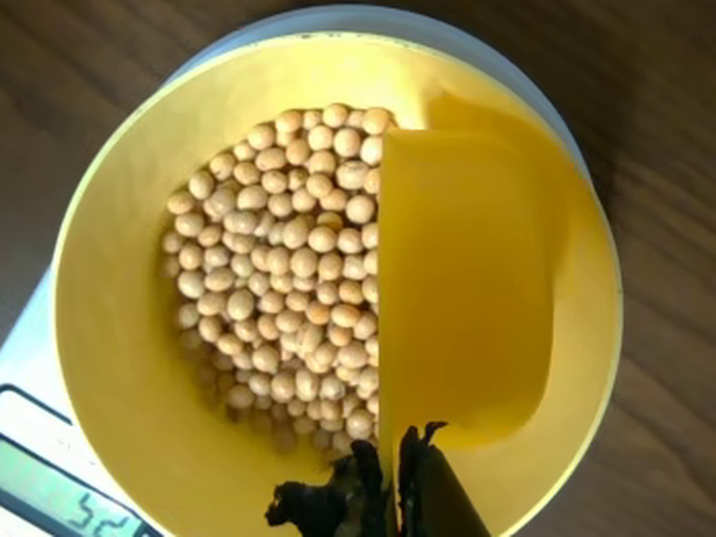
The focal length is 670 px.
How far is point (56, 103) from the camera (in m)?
0.211
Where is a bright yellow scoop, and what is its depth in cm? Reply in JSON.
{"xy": [466, 247], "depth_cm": 12.1}
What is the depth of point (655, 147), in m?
0.218
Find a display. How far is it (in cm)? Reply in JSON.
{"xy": [54, 494], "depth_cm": 21.3}
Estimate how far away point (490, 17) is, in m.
0.210
